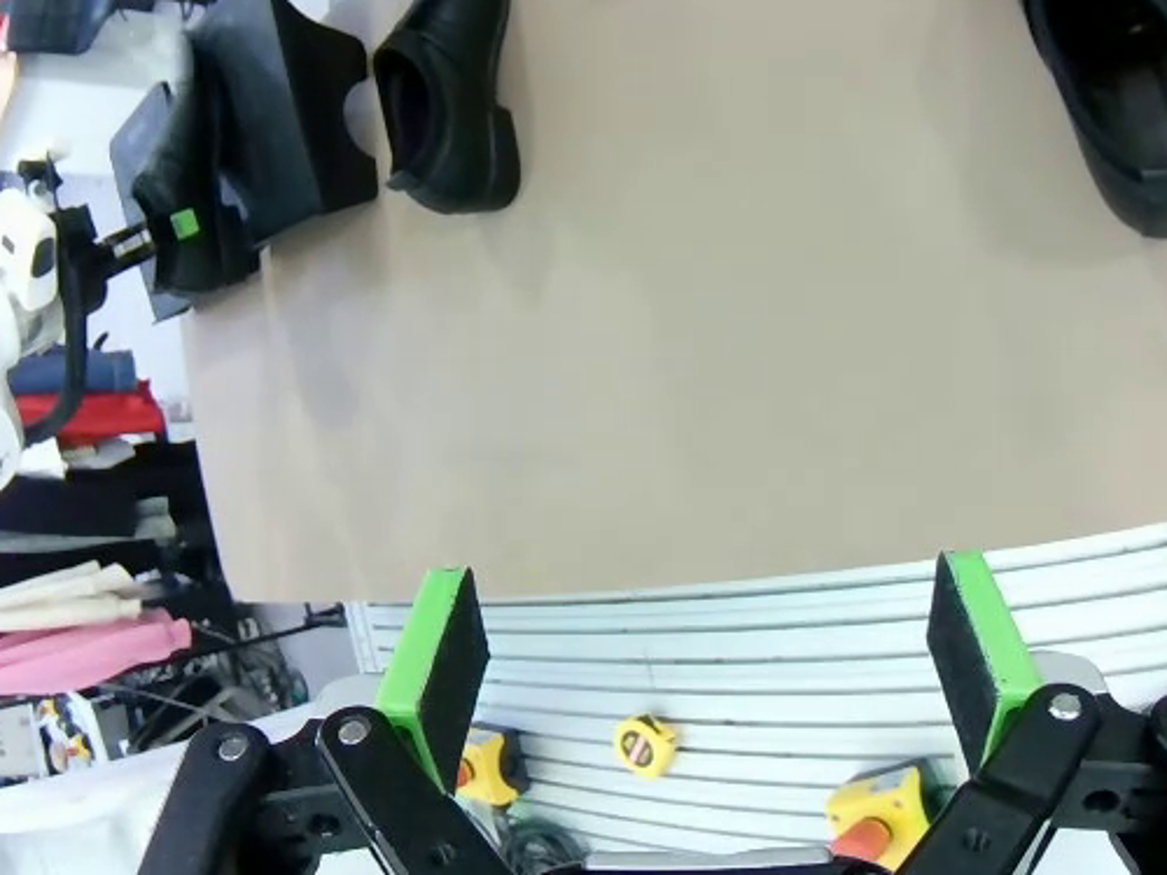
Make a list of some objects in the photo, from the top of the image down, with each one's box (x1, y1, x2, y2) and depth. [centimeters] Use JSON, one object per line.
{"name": "red cloth", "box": [16, 383, 166, 448], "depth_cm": 156.1}
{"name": "yellow tape measure", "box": [614, 714, 677, 777], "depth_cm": 73.7}

